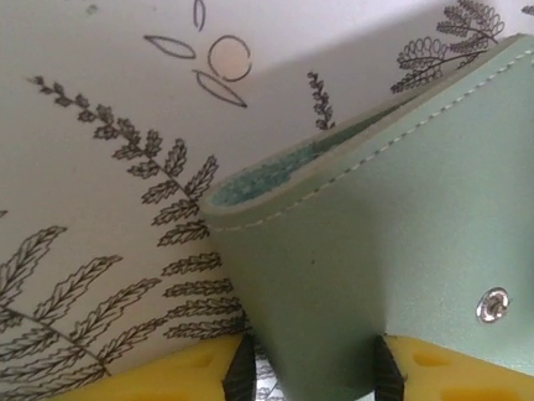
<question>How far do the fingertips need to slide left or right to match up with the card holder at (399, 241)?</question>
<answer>1.5cm right</answer>
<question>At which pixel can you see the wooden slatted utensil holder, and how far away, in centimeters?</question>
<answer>wooden slatted utensil holder not found</answer>
